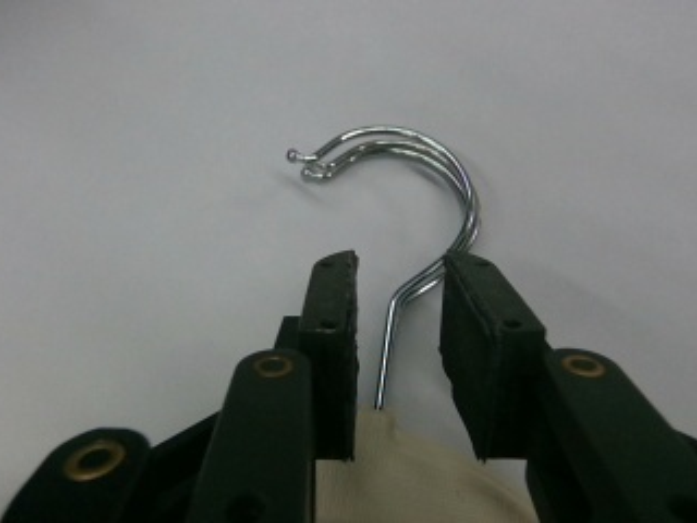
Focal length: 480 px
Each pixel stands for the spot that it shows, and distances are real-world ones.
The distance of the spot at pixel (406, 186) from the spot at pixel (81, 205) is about 10 centimeters.
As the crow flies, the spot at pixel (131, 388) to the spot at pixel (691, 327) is 15 centimeters.
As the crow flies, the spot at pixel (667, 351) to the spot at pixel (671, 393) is 1 centimeter.
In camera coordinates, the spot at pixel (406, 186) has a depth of 14 centimeters.
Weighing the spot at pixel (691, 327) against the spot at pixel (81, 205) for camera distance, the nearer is the spot at pixel (691, 327).
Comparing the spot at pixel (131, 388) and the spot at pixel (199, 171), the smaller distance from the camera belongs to the spot at pixel (131, 388).
